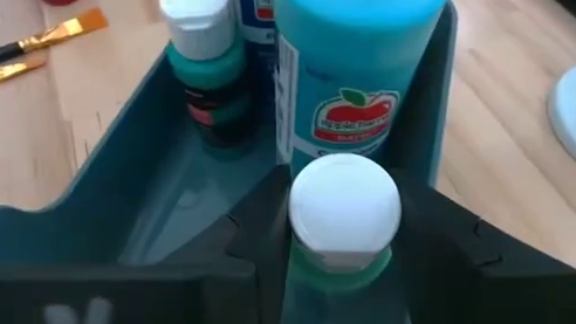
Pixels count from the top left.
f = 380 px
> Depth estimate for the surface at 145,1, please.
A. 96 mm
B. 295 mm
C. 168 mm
B
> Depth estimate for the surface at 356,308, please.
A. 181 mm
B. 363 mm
A
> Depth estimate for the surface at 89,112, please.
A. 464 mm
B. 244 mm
B
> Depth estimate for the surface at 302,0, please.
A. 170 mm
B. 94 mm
B
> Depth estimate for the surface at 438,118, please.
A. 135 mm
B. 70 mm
A
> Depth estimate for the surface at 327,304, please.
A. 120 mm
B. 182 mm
B
